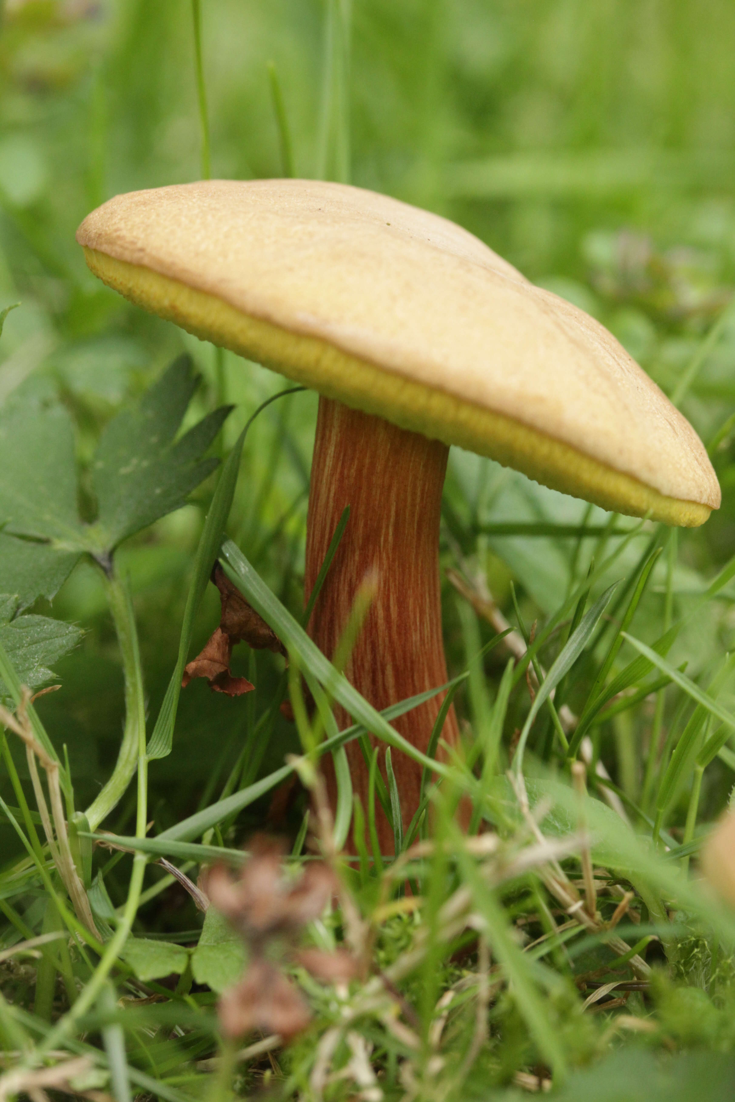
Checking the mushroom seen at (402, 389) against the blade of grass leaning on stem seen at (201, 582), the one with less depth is the mushroom.
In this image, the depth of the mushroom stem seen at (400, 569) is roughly 0.151 metres.
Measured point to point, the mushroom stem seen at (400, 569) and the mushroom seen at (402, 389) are 0.042 metres apart.
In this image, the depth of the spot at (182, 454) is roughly 0.162 metres.
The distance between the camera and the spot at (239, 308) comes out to 0.114 metres.
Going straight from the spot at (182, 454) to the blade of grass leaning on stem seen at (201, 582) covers 0.028 metres.
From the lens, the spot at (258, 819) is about 0.155 metres away.
